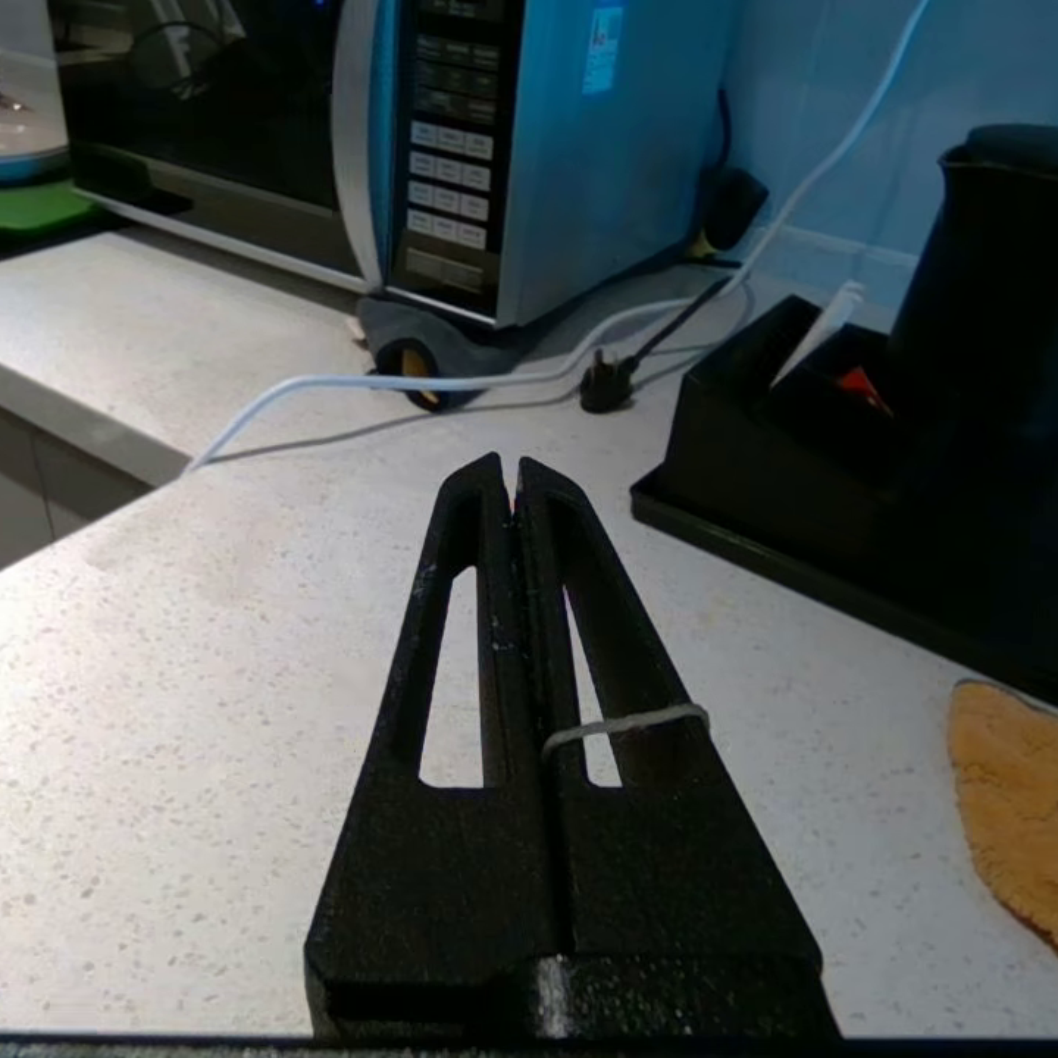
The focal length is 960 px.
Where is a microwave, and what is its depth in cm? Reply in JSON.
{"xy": [435, 152], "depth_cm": 64.4}
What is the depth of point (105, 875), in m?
0.345
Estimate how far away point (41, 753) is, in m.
0.390
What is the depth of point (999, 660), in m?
0.445
